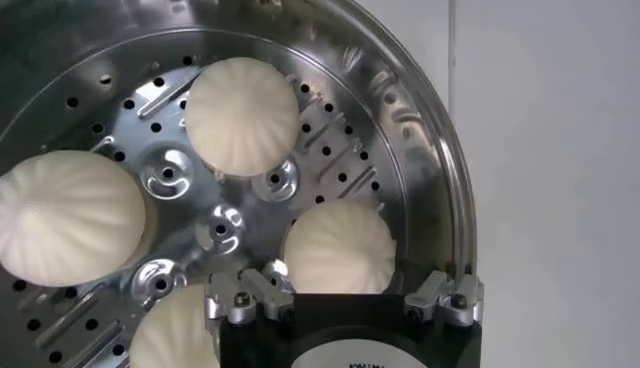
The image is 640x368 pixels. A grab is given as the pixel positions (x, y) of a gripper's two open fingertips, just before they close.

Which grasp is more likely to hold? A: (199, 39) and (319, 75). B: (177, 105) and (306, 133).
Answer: B

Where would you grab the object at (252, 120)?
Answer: [[172, 121], [308, 122]]

